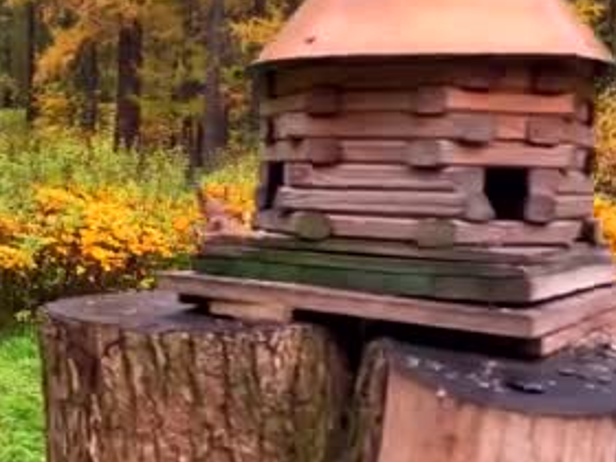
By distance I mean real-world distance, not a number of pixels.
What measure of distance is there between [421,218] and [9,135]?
1184 cm

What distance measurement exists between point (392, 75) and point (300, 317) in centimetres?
48

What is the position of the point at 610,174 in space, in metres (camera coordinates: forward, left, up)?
(10.96, -3.12, 0.58)

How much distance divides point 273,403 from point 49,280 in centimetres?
610

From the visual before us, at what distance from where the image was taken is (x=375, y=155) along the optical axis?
193 centimetres

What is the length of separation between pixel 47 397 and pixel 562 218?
107cm

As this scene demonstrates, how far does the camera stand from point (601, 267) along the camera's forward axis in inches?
82.8

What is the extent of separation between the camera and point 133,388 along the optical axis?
177 cm

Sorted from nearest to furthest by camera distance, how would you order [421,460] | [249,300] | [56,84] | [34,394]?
1. [421,460]
2. [249,300]
3. [34,394]
4. [56,84]

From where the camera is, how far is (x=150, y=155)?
43.4 feet

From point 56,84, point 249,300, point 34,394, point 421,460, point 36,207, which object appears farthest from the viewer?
point 56,84

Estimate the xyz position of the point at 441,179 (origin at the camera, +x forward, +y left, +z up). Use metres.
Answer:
(1.87, -0.24, 0.09)

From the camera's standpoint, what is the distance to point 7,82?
24750 millimetres

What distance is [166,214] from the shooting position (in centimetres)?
840

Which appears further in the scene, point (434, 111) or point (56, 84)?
point (56, 84)

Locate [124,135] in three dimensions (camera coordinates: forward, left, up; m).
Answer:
(18.26, 3.40, 1.78)

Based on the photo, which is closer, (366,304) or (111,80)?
(366,304)

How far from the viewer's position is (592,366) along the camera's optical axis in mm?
1737

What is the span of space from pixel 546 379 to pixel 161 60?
68.4 ft

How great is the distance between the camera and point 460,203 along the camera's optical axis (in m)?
1.85

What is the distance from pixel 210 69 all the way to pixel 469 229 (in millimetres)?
13526

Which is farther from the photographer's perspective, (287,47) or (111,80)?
(111,80)

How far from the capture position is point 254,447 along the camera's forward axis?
1.75 meters
